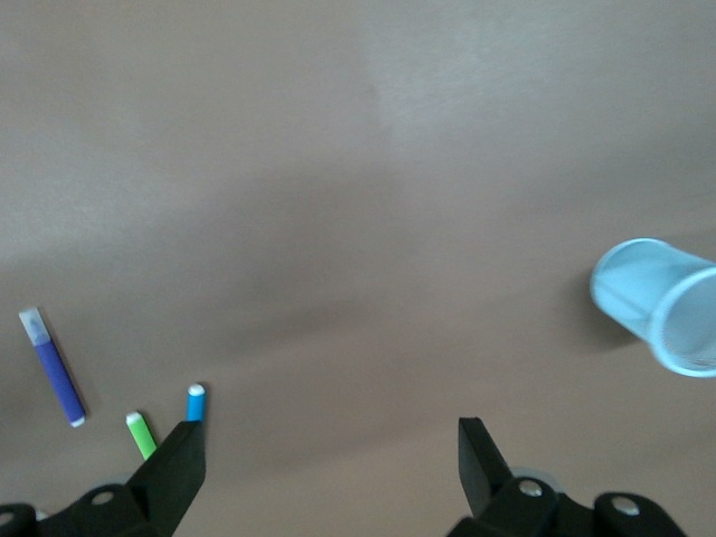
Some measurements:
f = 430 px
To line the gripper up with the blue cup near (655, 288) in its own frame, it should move 9.5in to the right and 1.0in up.
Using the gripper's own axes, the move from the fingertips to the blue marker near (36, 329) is 12.4in to the left, 1.3in down and 10.7in forward.
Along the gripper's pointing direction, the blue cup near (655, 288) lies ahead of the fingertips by 6.7in.
